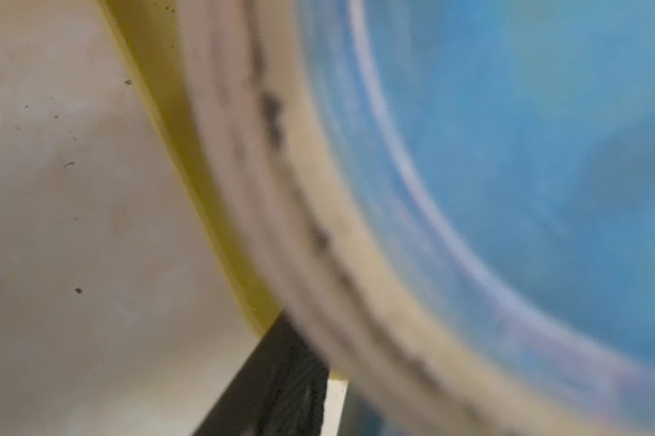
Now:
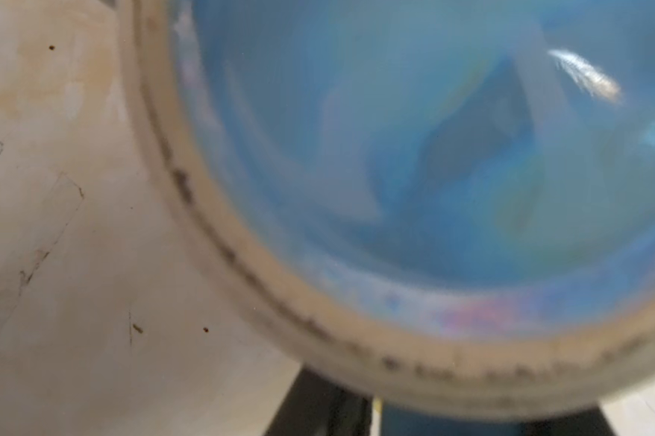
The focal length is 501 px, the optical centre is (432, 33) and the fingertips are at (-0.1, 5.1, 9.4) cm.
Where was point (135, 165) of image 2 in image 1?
out of view
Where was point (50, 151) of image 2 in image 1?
out of view
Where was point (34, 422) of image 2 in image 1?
out of view
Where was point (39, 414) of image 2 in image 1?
out of view
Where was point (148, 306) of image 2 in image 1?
[5, 269]
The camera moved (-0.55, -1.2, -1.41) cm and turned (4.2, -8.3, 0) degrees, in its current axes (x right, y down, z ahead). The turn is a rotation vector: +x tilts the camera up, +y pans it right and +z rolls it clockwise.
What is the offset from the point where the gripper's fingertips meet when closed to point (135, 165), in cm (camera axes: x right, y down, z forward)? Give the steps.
Same point in image 1: out of view, so can't triangulate
Depth ≈ 17.3 cm
Right of the camera ≈ -10.3 cm
Down from the camera ≈ 4.3 cm
From the fingertips = (right, down, depth) - fingertips = (-10.3, 4.3, 17.3) - (-0.1, 5.1, 9.4) = (-10.2, -0.8, 7.9) cm
Would closing now pinch that exact spot? no
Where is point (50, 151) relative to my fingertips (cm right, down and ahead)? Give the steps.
Same point in image 1: out of view, so can't triangulate
Depth ≈ 17.7 cm
Right of the camera ≈ -13.6 cm
Down from the camera ≈ 3.9 cm
From the fingertips = (right, down, depth) - fingertips = (-13.6, 3.9, 17.7) - (-0.1, 5.1, 9.4) = (-13.5, -1.2, 8.3) cm
Would closing now pinch that exact spot? no
